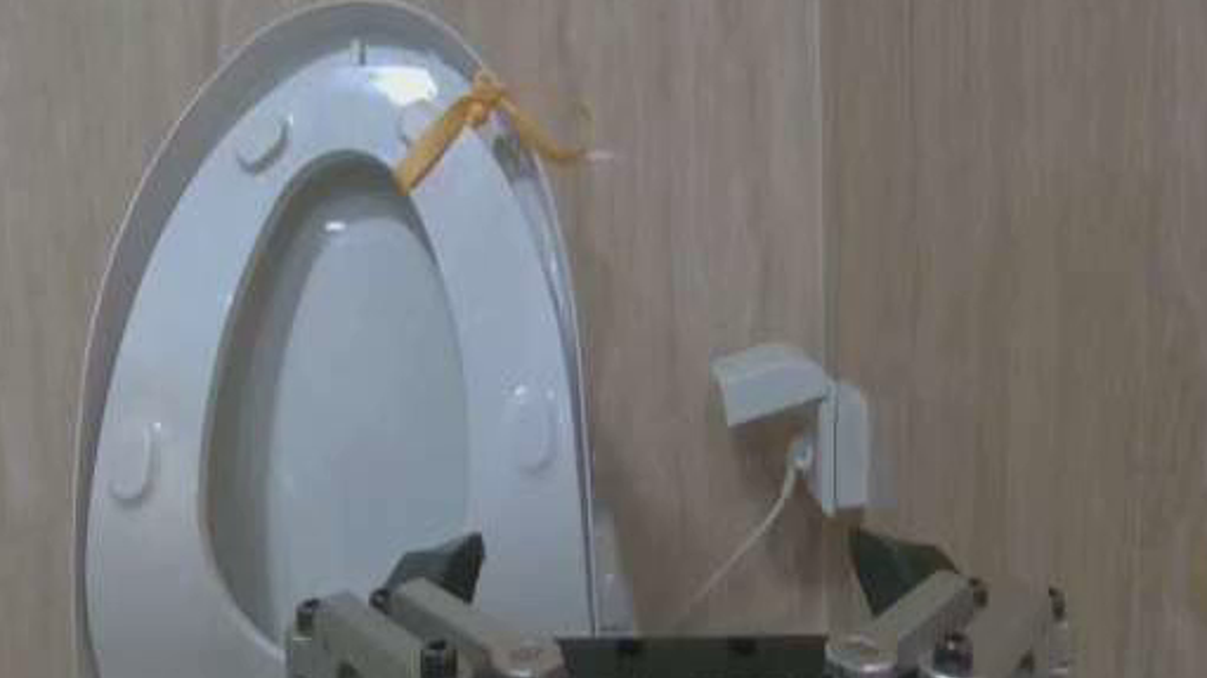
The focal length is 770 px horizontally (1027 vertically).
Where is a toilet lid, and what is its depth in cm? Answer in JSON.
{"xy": [331, 381], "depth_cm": 62.6}
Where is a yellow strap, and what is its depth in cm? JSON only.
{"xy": [487, 98], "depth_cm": 60.3}
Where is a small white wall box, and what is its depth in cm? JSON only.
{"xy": [771, 379], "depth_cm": 82.1}
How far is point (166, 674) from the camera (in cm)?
56.7
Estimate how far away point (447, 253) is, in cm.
59.6
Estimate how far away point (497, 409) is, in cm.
57.7
